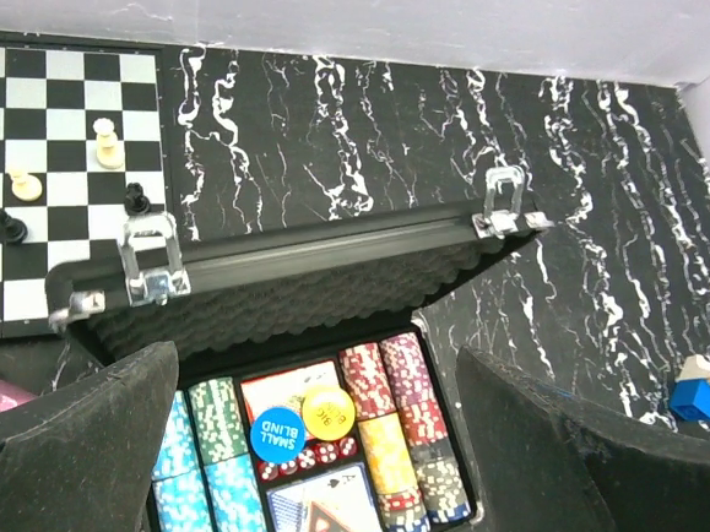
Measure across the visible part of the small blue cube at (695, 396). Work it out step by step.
True span ≈ 4.8 cm
Edge pixels: (695, 379), (695, 419)
Apparent span = 419 - 379 = 40 px
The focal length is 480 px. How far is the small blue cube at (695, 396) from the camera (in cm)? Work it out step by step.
Depth = focal length * true span / apparent span = 480 * 4.8 / 40 = 57.6 cm
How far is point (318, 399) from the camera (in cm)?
44.9
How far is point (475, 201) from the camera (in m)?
0.29
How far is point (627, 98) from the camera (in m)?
0.73
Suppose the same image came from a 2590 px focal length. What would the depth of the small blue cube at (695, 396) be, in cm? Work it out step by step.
Depth = focal length * true span / apparent span = 2590 * 4.8 / 40 = 310.8 cm
